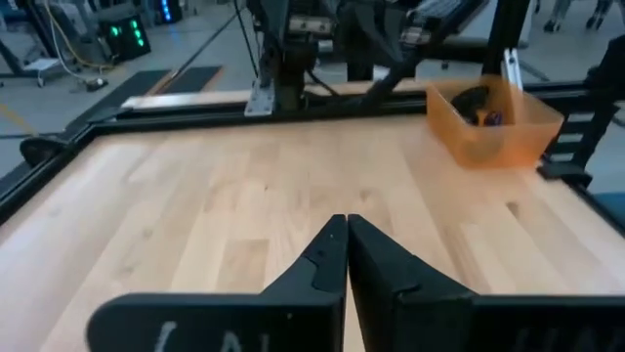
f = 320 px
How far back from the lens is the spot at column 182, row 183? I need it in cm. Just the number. 44.7
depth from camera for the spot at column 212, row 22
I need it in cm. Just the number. 518.1
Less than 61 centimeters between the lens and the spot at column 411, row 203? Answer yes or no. Yes.
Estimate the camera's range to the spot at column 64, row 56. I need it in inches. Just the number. 142.5
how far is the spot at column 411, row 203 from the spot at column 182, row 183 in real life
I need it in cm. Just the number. 31.3
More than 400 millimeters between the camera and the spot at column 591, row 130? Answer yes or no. Yes.
